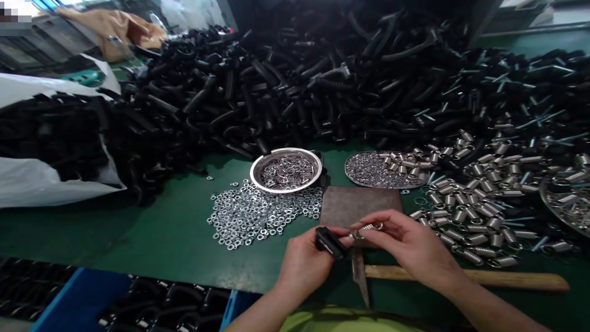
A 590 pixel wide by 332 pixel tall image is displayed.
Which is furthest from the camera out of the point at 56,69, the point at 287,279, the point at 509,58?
the point at 56,69

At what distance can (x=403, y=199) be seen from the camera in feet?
1.262

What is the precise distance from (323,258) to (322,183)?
22.9 cm

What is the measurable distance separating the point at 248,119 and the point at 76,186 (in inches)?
15.39

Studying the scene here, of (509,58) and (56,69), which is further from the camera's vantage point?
(56,69)

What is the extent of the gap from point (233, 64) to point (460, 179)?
63.1 centimetres

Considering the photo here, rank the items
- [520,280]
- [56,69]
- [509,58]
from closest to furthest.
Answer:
[520,280], [509,58], [56,69]

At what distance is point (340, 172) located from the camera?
1.501 feet

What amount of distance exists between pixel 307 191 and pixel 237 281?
24.8 centimetres

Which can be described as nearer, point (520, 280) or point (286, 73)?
point (520, 280)

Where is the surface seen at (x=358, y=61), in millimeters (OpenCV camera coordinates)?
(149, -327, 460)

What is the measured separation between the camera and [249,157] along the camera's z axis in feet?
1.760

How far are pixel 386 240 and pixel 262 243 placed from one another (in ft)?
0.770

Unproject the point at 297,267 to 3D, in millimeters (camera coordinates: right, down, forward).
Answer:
(3, 164, 230)

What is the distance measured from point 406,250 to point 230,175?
43.1 cm

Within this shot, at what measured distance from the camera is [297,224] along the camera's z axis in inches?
15.11

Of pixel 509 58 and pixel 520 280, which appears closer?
pixel 520 280

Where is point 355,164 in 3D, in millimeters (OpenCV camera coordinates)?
(145, -4, 461)

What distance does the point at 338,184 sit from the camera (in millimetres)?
435

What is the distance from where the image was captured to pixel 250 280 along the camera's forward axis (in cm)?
32.7

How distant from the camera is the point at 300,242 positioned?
252 millimetres

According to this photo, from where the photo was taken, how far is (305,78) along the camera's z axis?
46.8cm

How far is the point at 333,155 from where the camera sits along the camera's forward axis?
50.5cm
